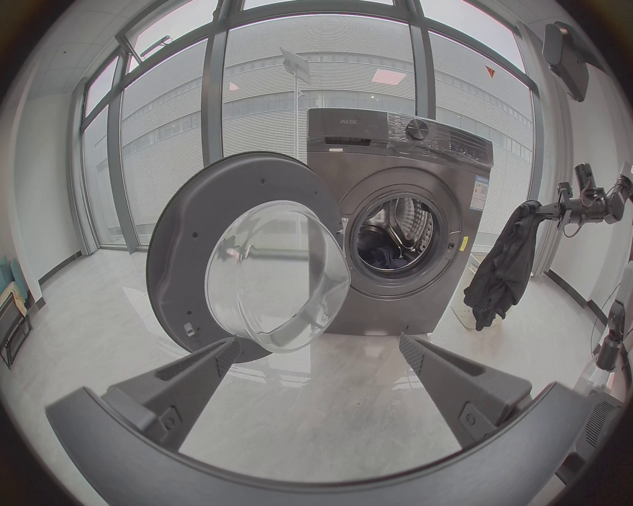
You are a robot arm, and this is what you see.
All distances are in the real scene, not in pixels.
d(the spot at (x=408, y=328), the spot at (x=412, y=379)) = 22.0 centimetres
the spot at (x=185, y=271) depth estimate = 20.1 centimetres
larger camera distance the spot at (x=408, y=328) or the spot at (x=387, y=244) = The spot at (x=387, y=244)
